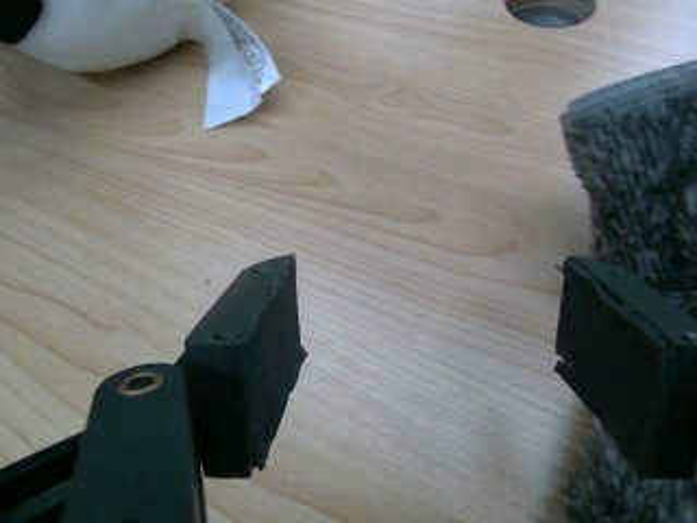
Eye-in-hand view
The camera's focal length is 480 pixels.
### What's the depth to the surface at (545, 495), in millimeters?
131

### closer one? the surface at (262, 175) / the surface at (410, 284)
surface at (410, 284)

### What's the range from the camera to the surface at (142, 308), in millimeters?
185

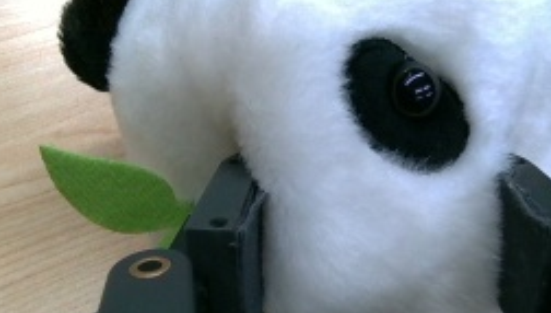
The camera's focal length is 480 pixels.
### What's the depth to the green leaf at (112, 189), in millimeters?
116

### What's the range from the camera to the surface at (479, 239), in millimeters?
81

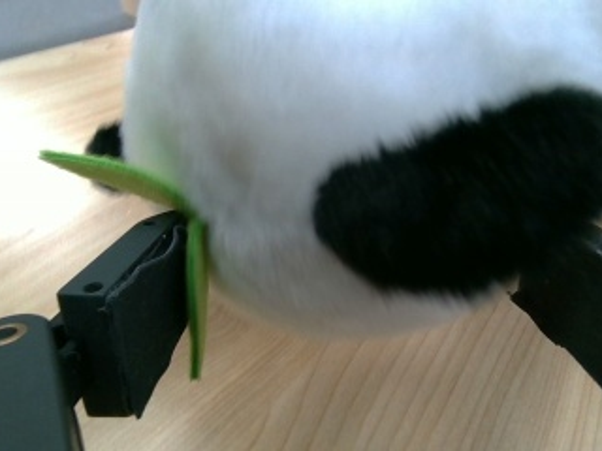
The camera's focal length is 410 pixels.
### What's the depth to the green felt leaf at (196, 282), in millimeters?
92

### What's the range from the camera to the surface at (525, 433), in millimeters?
163

